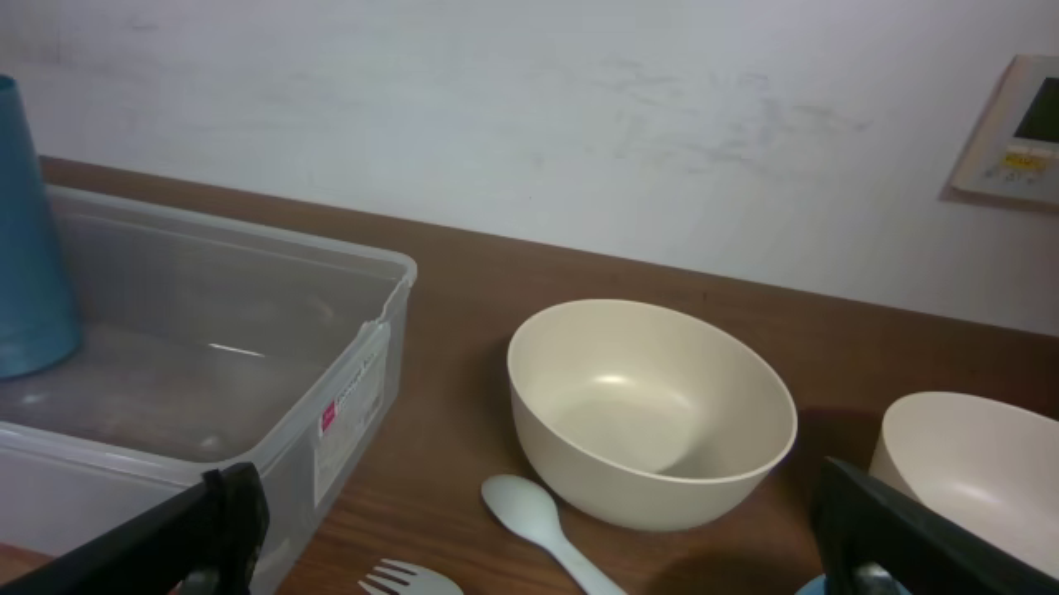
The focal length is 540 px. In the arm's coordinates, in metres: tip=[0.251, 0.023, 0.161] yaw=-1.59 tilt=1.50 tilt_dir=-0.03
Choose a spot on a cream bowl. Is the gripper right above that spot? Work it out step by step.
Cream bowl: at (656, 418)
Going straight down, the gripper lands: below the image
Gap right in the image ≈ 0.111 m
Gap up in the image ≈ 0.224 m
Image right, in the arm's axes = (cos(yaw), sin(yaw)) = (cos(-1.59), sin(-1.59)) = (-0.019, -1.000)
Image up, in the arm's axes = (-sin(yaw), cos(yaw)) = (1.000, -0.019)
Move = gap right * image right + gap up * image up = 0.111 * (-0.019, -1.000) + 0.224 * (1.000, -0.019) = (0.222, -0.115) m
Target = tip + move = (0.251, 0.023) + (0.222, -0.115) = (0.473, -0.092) m
Length of the move = sqrt(0.222^2 + (-0.115)^2) = 0.250 m
Lined up (within 0.02 m)? 0.250 >= 0.02, so no
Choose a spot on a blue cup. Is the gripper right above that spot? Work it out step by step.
Blue cup: at (38, 308)
Going straight down, the gripper lands: below the image
Gap right in the image ≈ -0.291 m
Gap up in the image ≈ 0.217 m
Image right, in the arm's axes = (cos(yaw), sin(yaw)) = (cos(-1.59), sin(-1.59)) = (-0.019, -1.000)
Image up, in the arm's axes = (-sin(yaw), cos(yaw)) = (1.000, -0.019)
Move = gap right * image right + gap up * image up = -0.291 * (-0.019, -1.000) + 0.217 * (1.000, -0.019) = (0.223, 0.287) m
Target = tip + move = (0.251, 0.023) + (0.223, 0.287) = (0.474, 0.310) m
Length of the move = sqrt(0.223^2 + 0.287^2) = 0.363 m
Lined up (within 0.02 m)? 0.363 >= 0.02, so no
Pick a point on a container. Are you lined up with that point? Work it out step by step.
Container: at (234, 369)
Going straight down, the gripper lands: below the image
Gap right in the image ≈ -0.183 m
Gap up in the image ≈ 0.231 m
Image right, in the arm's axes = (cos(yaw), sin(yaw)) = (cos(-1.59), sin(-1.59)) = (-0.019, -1.000)
Image up, in the arm's axes = (-sin(yaw), cos(yaw)) = (1.000, -0.019)
Move = gap right * image right + gap up * image up = -0.183 * (-0.019, -1.000) + 0.231 * (1.000, -0.019) = (0.234, 0.179) m
Target = tip + move = (0.251, 0.023) + (0.234, 0.179) = (0.485, 0.202) m
Length of the move = sqrt(0.234^2 + 0.179^2) = 0.295 m
Lined up (within 0.02 m)? 0.295 >= 0.02, so no
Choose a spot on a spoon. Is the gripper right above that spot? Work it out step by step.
Spoon: at (520, 503)
Going straight down, the gripper lands: below the image
Gap right in the image ≈ 0.016 m
Gap up in the image ≈ 0.136 m
Image right, in the arm's axes = (cos(yaw), sin(yaw)) = (cos(-1.59), sin(-1.59)) = (-0.019, -1.000)
Image up, in the arm's axes = (-sin(yaw), cos(yaw)) = (1.000, -0.019)
Move = gap right * image right + gap up * image up = 0.016 * (-0.019, -1.000) + 0.136 * (1.000, -0.019) = (0.136, -0.019) m
Target = tip + move = (0.251, 0.023) + (0.136, -0.019) = (0.387, 0.004) m
Length of the move = sqrt(0.136^2 + (-0.019)^2) = 0.137 m
Lined up (within 0.02 m)? 0.137 >= 0.02, so no
